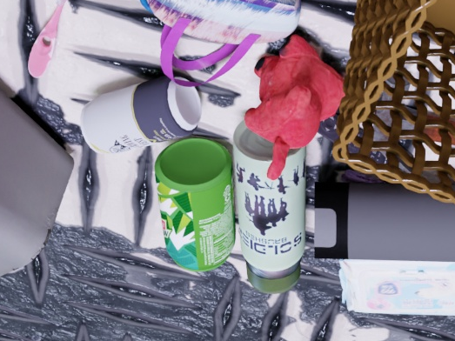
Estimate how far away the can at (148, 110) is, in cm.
82.5
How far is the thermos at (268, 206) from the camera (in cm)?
88.7
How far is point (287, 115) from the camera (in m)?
0.713
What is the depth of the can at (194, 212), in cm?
89.2
